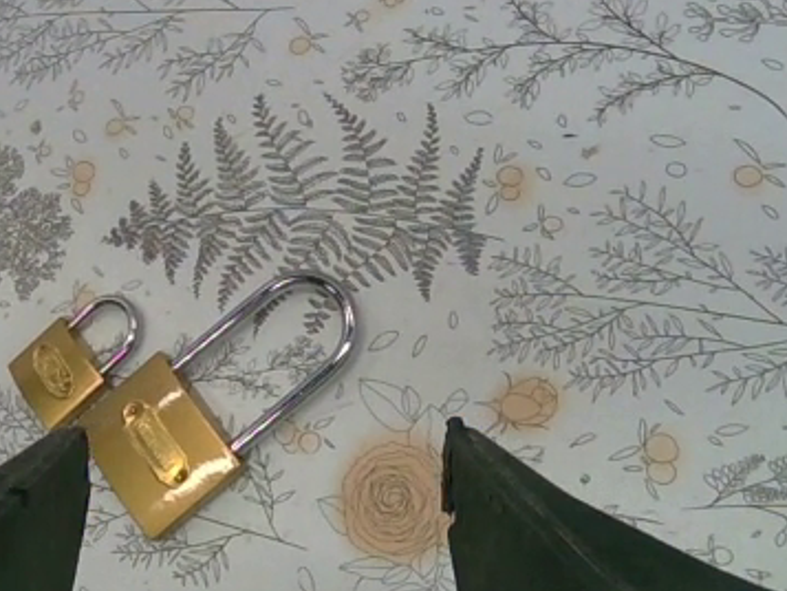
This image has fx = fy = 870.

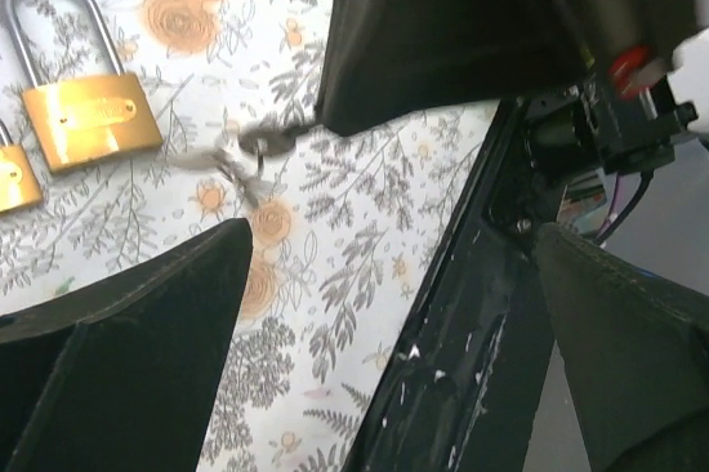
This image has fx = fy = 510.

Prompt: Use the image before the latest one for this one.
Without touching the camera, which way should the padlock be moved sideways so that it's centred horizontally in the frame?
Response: right

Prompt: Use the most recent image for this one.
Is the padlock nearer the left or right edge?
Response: left

